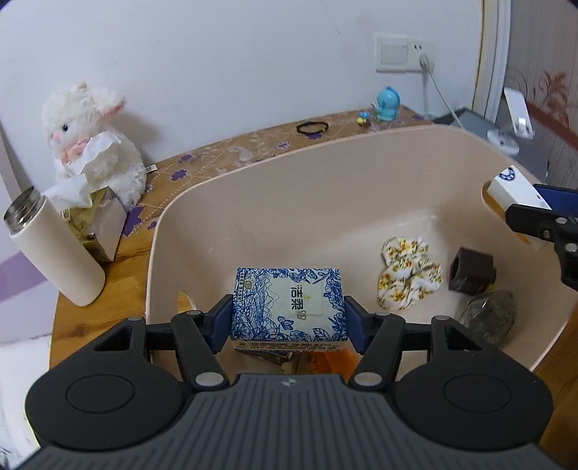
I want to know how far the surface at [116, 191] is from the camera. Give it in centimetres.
34 centimetres.
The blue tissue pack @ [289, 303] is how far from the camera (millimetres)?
137 millimetres.
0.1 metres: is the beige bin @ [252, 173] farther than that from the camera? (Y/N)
Y.
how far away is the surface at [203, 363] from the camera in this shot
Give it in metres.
0.07 metres.
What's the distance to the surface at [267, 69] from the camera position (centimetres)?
42 centimetres.
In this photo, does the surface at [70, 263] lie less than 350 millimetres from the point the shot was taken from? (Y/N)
Y.
